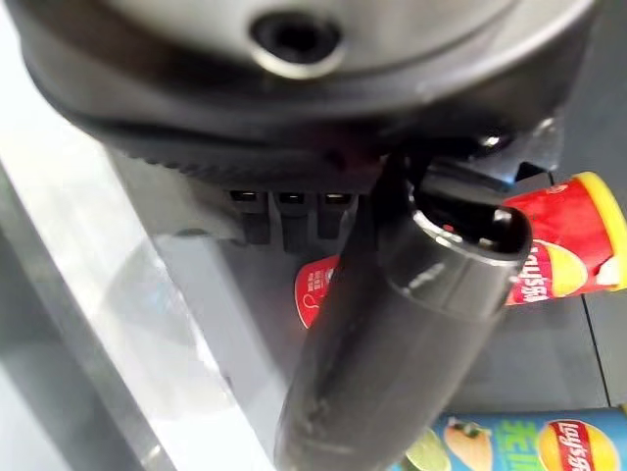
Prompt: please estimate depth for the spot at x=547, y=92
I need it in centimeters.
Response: 4.8

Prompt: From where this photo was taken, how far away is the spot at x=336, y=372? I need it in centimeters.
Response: 6.6

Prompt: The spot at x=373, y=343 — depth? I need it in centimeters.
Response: 6.1

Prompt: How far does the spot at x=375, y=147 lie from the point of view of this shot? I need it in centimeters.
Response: 6.0

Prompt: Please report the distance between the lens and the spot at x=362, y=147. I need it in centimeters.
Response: 6.0

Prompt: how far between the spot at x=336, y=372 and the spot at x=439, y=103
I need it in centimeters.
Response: 5.7

